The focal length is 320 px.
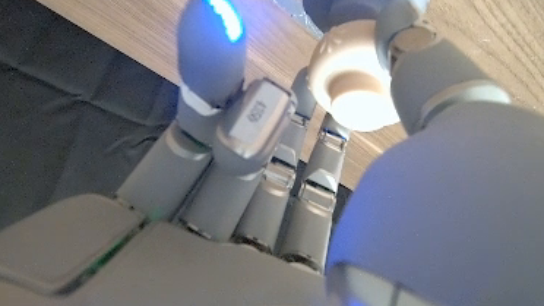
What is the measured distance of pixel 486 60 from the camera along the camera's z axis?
276 millimetres

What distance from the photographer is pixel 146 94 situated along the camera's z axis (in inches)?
18.64

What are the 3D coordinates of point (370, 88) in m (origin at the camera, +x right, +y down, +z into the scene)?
(0.038, -0.023, 0.126)

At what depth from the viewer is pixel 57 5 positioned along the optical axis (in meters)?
0.391

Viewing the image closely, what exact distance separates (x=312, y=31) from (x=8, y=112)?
0.366 m

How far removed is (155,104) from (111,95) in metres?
0.059

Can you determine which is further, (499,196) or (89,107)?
(89,107)

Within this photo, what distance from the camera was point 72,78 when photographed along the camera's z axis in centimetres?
42.4

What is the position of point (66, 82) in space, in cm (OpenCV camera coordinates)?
(-26.4, -8.3, 42.0)

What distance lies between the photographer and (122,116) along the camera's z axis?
1.491ft

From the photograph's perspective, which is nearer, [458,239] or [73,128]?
[458,239]

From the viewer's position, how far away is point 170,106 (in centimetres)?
49.2

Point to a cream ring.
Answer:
(356, 81)

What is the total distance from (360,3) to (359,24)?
21 mm

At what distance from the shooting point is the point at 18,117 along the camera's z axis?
0.392 m

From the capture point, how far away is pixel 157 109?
482 millimetres

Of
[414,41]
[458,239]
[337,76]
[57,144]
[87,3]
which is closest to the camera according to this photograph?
[458,239]
